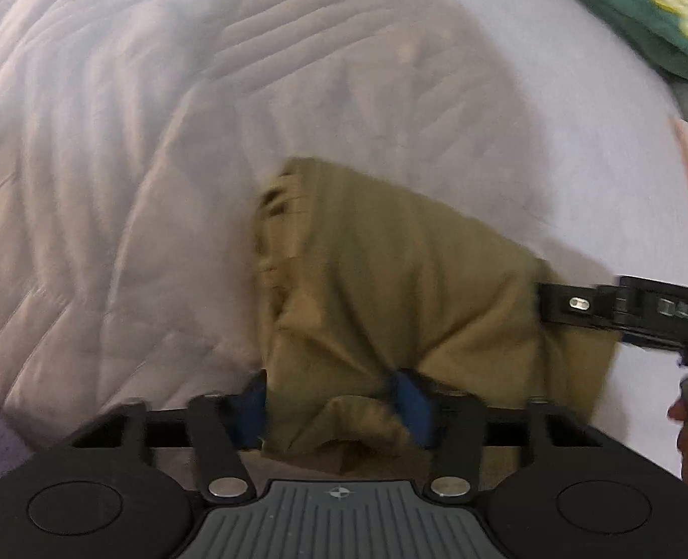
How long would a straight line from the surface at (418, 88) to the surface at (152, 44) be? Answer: ~186 mm.
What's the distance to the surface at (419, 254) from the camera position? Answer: ~154 mm.
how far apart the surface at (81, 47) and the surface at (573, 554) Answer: ~301 mm.
